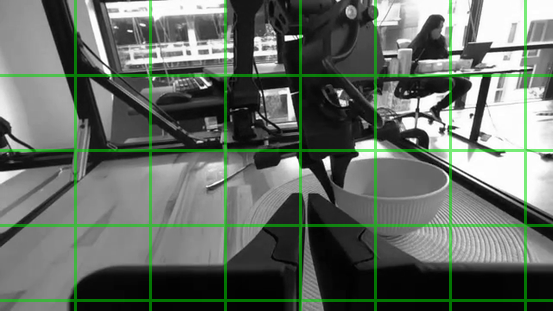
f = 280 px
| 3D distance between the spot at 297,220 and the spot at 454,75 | 291.8 centimeters |
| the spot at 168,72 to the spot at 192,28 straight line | 56.8 centimeters |
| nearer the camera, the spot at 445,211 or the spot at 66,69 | the spot at 445,211 |
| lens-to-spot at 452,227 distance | 37.7 centimeters |
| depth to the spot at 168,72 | 323.0 centimeters |
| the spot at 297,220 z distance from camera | 8.0 centimeters |
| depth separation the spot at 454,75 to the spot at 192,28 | 66.2 centimeters |
